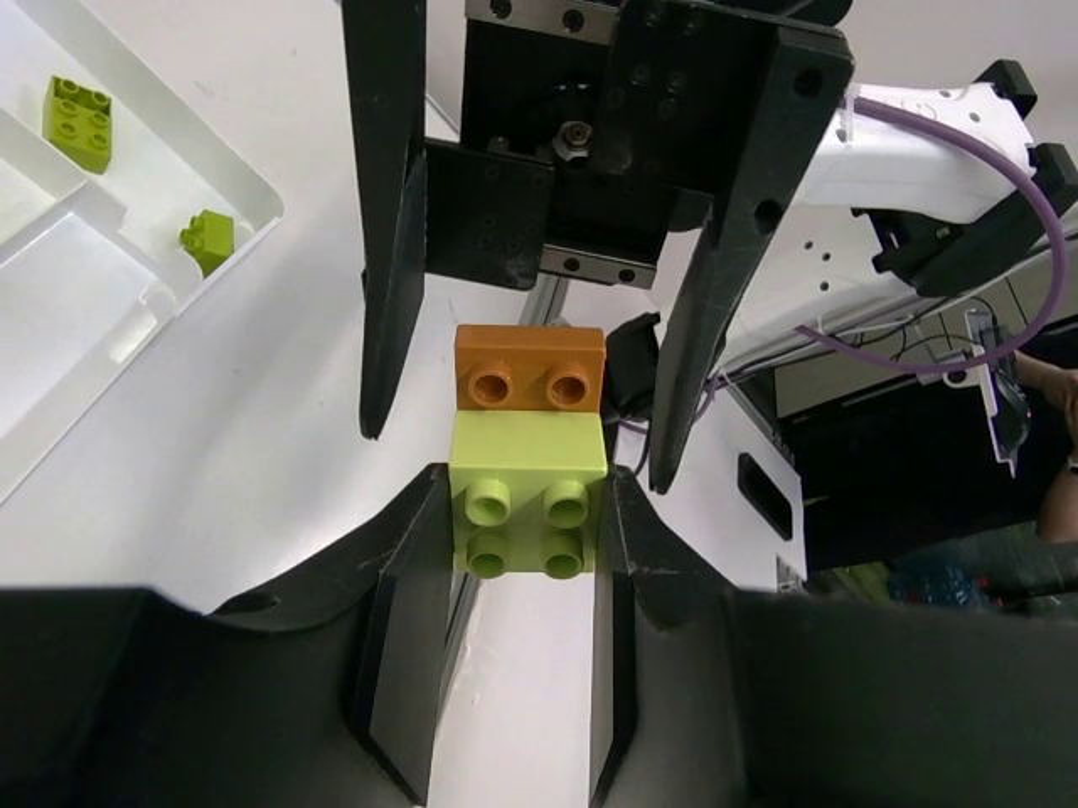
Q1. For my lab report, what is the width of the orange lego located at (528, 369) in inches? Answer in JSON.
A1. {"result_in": 0.7}

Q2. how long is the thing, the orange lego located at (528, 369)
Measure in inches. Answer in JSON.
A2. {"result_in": 1.3}

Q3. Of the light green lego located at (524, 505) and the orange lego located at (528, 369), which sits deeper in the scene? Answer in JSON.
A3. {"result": "orange lego"}

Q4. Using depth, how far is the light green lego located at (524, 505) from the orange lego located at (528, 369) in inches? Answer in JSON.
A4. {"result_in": 1.4}

